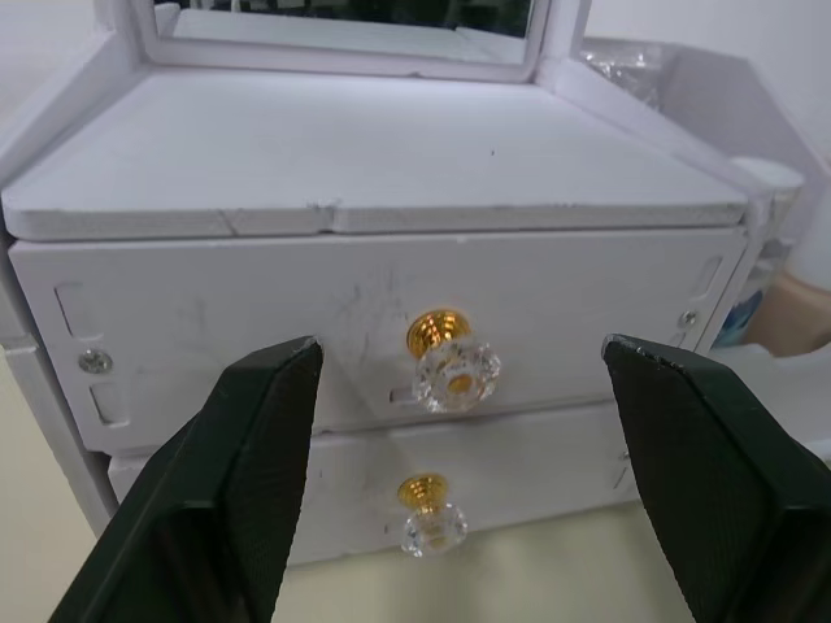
Query: How wide do my fingers need to spread to hold the top gold knob at column 449, row 366 (millimetres)?
Result: ~23mm
Query: Camera-to-top gold knob at column 449, row 366 range (millimetres)?
Result: ~107mm
